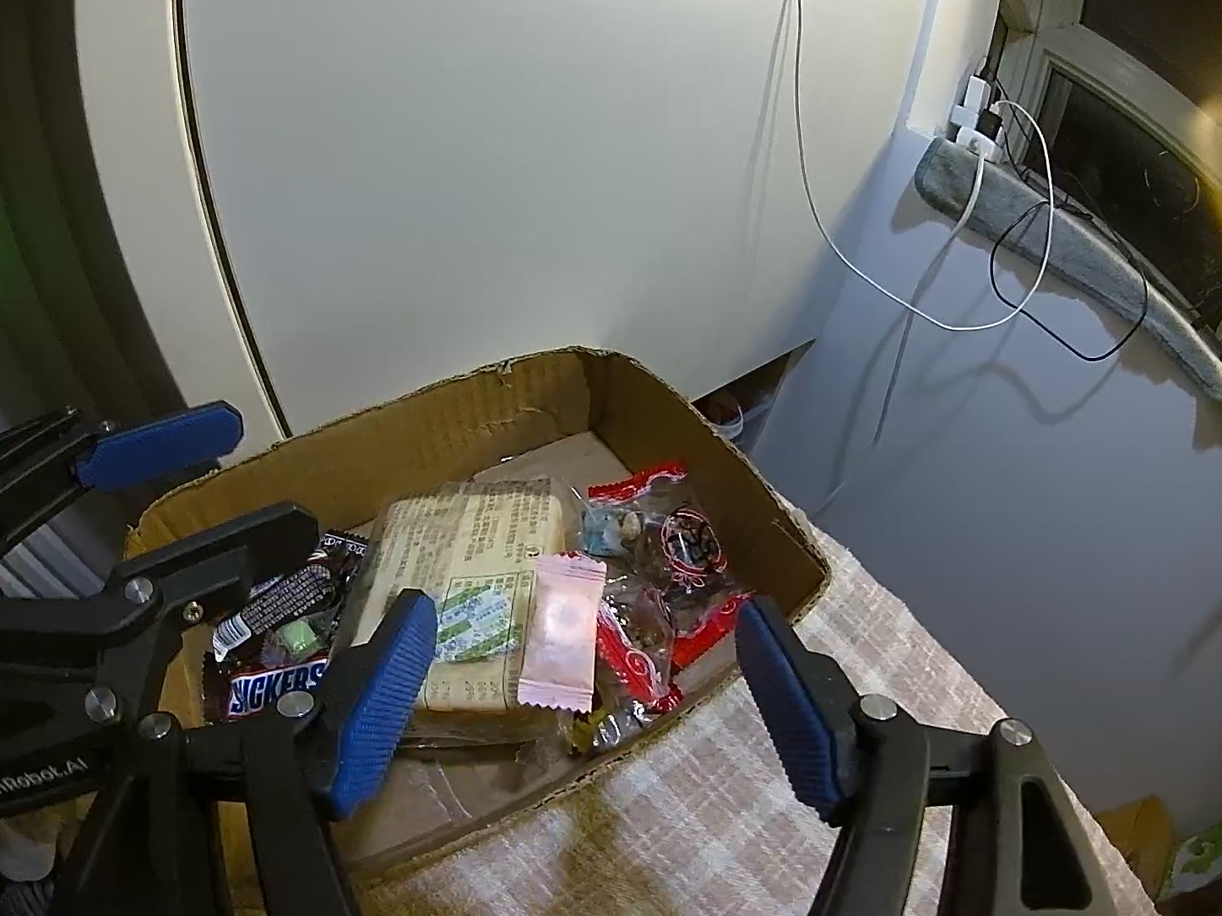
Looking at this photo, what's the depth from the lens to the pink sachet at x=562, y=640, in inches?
Estimated at 5.9 inches.

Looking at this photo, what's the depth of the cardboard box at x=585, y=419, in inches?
Estimated at 11.6 inches.

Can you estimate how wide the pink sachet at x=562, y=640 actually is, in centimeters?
It's about 2.0 centimeters across.

